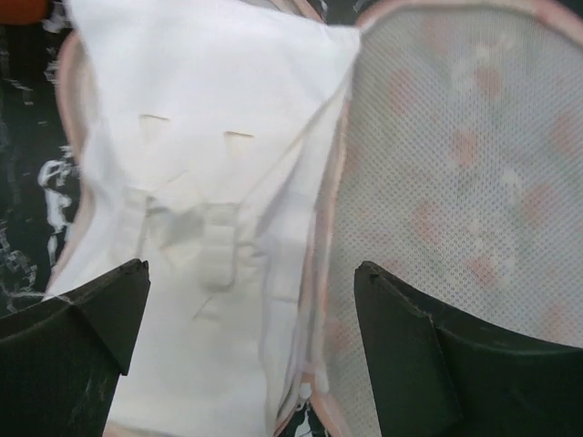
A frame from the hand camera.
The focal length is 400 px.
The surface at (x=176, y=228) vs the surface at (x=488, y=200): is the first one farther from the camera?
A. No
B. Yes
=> A
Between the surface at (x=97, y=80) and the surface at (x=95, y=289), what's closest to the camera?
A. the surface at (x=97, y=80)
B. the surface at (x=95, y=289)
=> B
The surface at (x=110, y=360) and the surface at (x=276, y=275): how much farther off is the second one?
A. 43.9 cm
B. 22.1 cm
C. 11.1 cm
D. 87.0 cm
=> C
